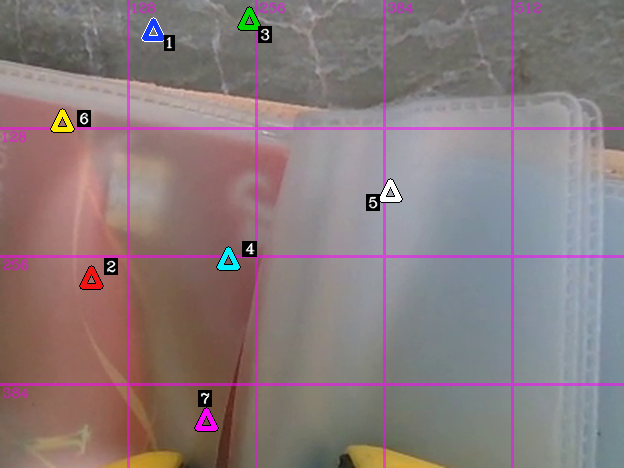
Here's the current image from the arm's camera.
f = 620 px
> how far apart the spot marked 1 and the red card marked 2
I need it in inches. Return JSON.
{"estimate_in": 1.6}
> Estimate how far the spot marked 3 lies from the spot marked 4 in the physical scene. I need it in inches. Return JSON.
{"estimate_in": 1.4}
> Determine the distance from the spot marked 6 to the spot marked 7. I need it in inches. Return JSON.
{"estimate_in": 1.9}
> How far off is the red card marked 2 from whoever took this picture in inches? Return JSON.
{"estimate_in": 3.5}
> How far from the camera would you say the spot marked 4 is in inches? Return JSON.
{"estimate_in": 3.4}
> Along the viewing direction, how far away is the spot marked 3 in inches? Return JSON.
{"estimate_in": 3.7}
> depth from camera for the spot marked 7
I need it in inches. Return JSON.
{"estimate_in": 3.6}
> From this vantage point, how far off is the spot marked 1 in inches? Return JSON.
{"estimate_in": 3.8}
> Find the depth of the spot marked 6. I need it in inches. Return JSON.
{"estimate_in": 3.5}
